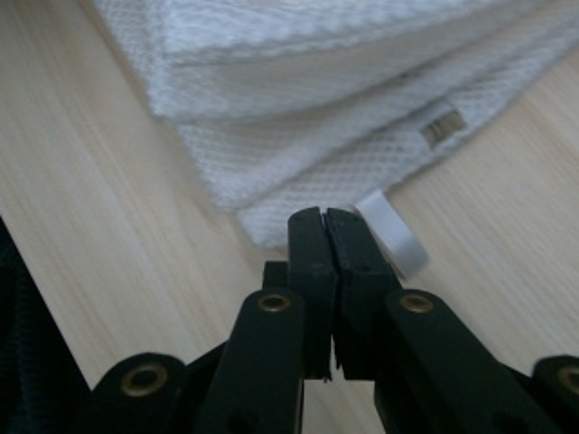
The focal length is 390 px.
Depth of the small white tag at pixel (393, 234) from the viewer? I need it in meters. about 0.135 m
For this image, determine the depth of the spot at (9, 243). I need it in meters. about 0.160 m
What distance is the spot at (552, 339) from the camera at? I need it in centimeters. about 12.7 cm
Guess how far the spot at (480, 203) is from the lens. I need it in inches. about 5.4 in
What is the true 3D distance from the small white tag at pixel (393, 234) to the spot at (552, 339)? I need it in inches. about 2.4 in
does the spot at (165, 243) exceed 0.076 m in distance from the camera yes
